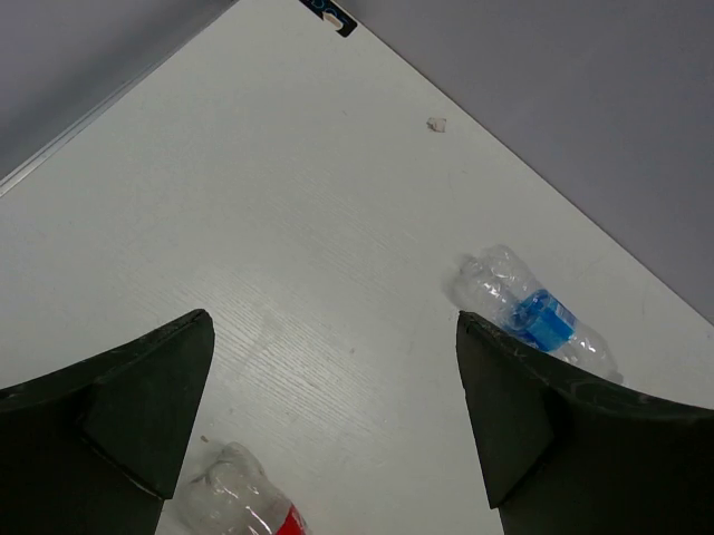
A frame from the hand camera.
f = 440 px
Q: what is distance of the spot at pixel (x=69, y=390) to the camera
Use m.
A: 0.078 meters.
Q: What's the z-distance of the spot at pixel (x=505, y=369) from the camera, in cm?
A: 10.0 centimeters.
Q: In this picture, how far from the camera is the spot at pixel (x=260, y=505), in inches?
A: 12.3 inches.
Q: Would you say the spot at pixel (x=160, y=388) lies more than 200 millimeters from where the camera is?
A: No.
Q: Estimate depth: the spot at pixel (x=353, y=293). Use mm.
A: 443 millimeters.
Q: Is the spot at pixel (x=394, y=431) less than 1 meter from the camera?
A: Yes.
